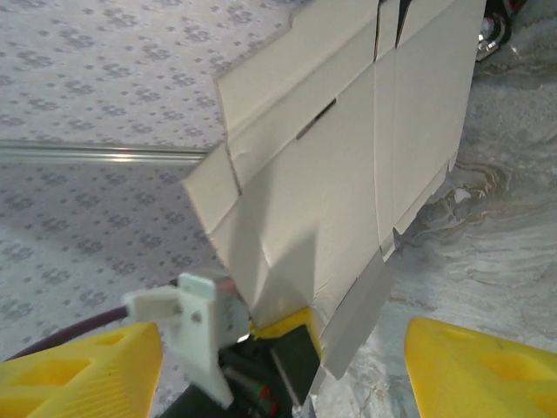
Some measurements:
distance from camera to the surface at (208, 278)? 7.5in
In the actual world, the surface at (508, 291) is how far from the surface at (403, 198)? 8.0in
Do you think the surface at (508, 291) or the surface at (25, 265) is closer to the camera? The surface at (508, 291)
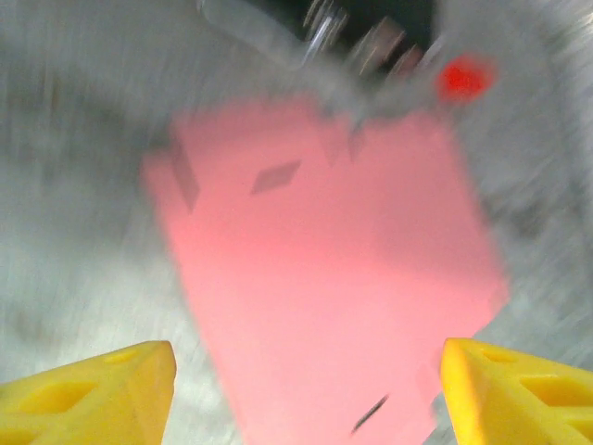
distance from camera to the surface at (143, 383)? 3.1in
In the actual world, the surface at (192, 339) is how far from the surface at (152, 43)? 7.9in
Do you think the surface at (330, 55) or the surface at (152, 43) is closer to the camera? The surface at (152, 43)
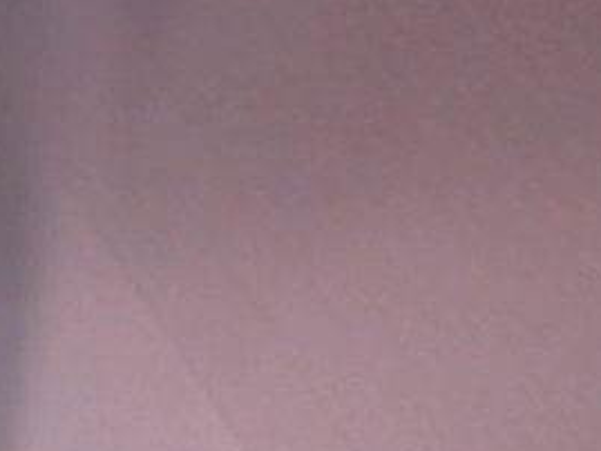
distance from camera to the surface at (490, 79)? 4.9in
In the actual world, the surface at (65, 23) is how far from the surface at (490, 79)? 3.6in
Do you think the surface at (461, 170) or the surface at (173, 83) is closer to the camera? The surface at (461, 170)
